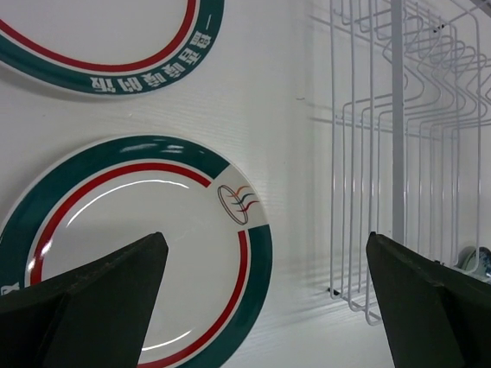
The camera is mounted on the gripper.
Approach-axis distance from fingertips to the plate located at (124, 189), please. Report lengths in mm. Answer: Approximately 85 millimetres
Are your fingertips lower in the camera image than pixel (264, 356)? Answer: No
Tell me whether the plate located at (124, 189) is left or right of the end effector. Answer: Left
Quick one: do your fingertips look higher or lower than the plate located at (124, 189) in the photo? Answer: Lower
